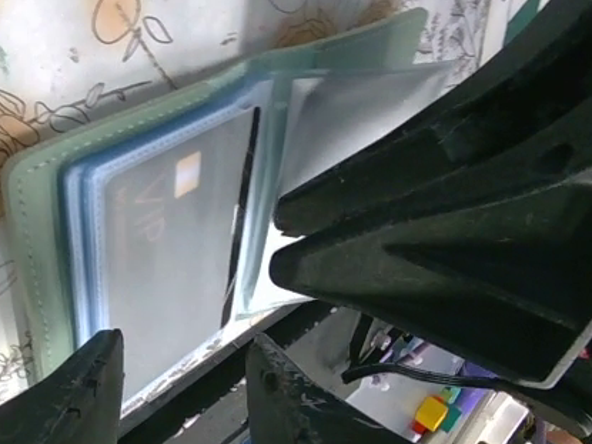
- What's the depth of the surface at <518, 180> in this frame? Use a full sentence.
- The surface at <518, 180> has a depth from the camera of 14.4 cm.
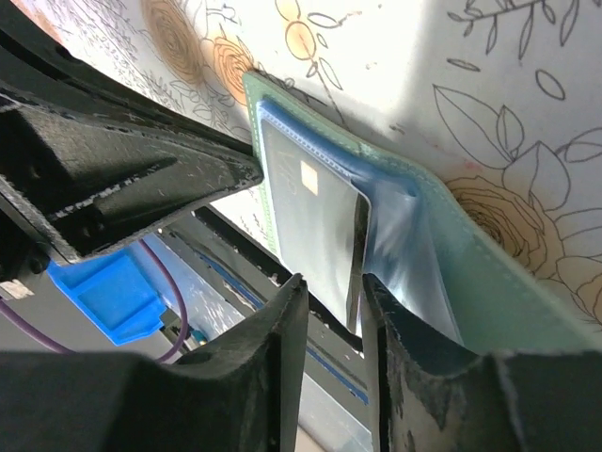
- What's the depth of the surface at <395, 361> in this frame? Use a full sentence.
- The surface at <395, 361> has a depth from the camera of 7.5 cm.
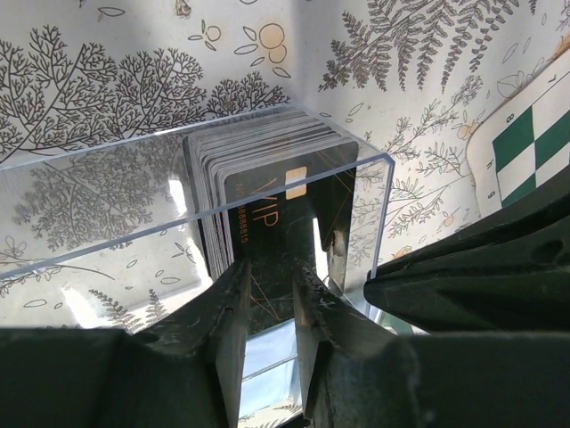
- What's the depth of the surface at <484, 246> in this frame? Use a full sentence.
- The surface at <484, 246> has a depth from the camera of 13.4 cm.
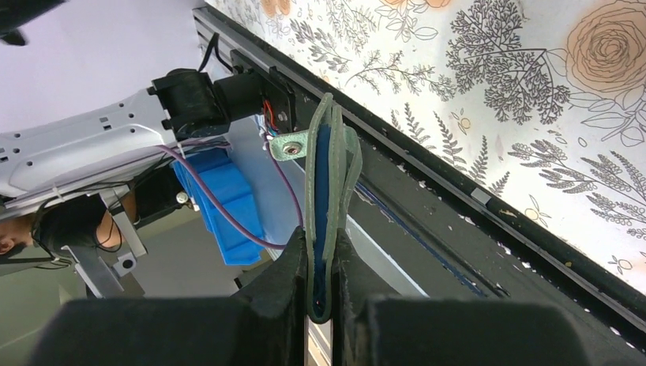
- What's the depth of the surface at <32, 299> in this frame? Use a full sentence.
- The surface at <32, 299> has a depth from the camera of 265.7 cm.
